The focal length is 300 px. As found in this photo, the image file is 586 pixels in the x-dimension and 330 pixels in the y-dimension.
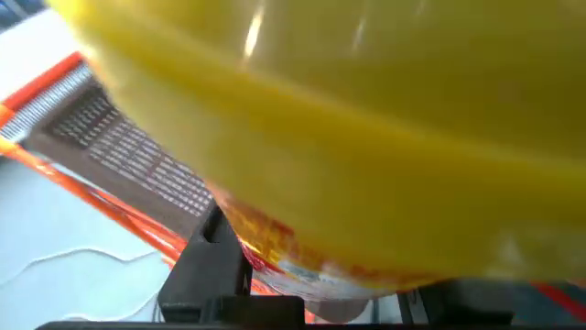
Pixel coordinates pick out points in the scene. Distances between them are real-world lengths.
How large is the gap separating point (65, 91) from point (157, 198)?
0.21 metres

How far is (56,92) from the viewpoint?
1.393 feet

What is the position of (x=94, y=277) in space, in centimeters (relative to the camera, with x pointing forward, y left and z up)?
(93.7, 61.7, -33.8)

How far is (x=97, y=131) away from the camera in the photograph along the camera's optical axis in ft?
1.45

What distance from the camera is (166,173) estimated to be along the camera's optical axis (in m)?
0.43

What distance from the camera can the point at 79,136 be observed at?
1.380ft

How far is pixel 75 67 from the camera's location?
44.8 centimetres

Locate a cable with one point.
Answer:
(92, 249)

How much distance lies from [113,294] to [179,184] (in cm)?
73.3

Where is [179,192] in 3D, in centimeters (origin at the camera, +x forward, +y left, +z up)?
(41.3, 15.3, -3.1)

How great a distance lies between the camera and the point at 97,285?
0.93 meters

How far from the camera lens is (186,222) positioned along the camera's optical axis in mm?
380

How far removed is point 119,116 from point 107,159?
76 mm

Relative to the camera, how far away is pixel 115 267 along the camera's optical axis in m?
0.95

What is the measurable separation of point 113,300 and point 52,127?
73.5 cm

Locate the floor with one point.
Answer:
[46,202]
